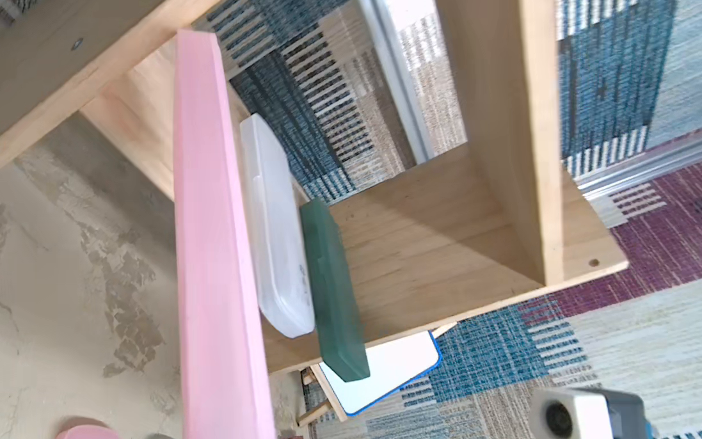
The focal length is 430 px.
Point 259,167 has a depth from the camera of 0.39 meters.
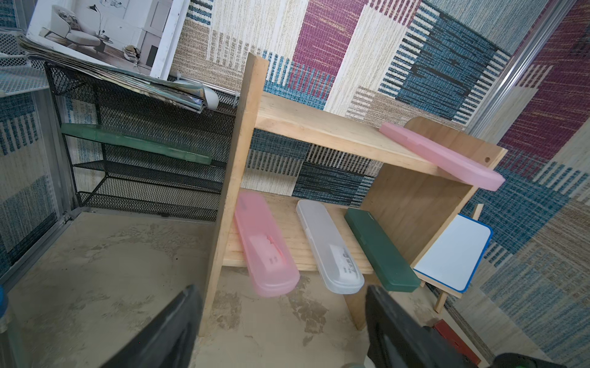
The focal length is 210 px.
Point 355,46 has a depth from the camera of 0.53 meters.
